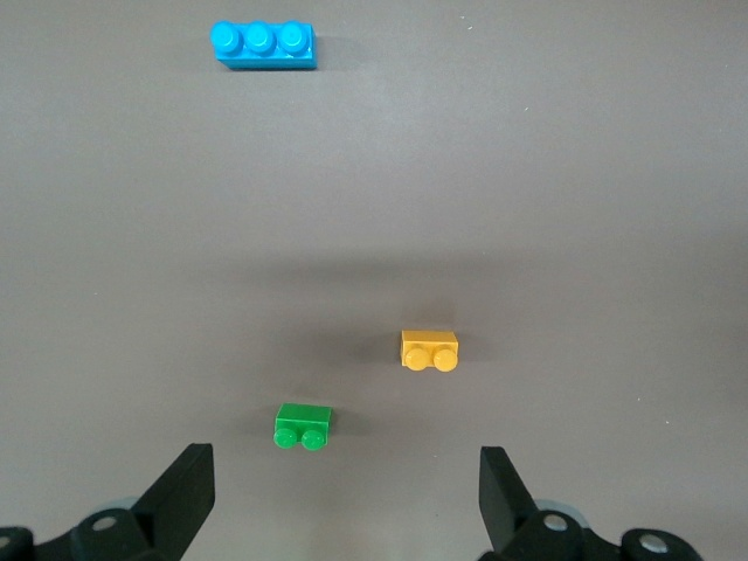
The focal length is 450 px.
The block at (258,46) remains still. In the picture, must the green two-stud brick at (299,423) travel down or up to get to it?
Up.
To sit in the horizontal centre of the image, should the block at (258,46) move right or left?
Right.
which way to slide the green two-stud brick at (299,423) so it lines up with the gripper, left or right in the photo?
Right.
